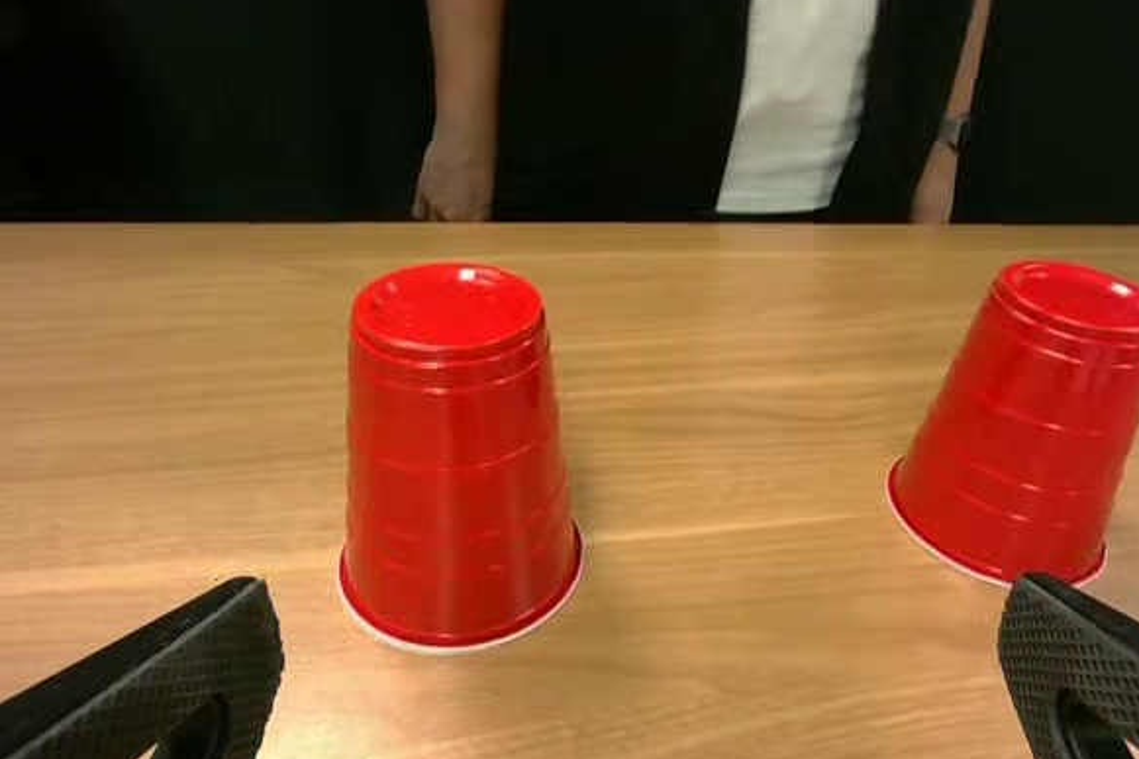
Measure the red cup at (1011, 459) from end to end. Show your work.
True size ~ 13.4 cm
Edge pixels: (980, 576), (1065, 264)
Apparent size = sqrt((1065 - 980)**2 + (576 - 264)**2) = 323 px
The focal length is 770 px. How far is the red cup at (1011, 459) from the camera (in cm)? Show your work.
Depth = focal length * true size / apparent size = 770 * 13.4 / 323 = 31.9 cm
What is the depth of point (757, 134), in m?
0.661
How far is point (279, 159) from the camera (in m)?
0.634
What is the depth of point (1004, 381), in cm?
29.5
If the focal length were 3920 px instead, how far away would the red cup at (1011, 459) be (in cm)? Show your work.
Depth = focal length * true size / apparent size = 3920 * 13.4 / 323 = 162.6 cm
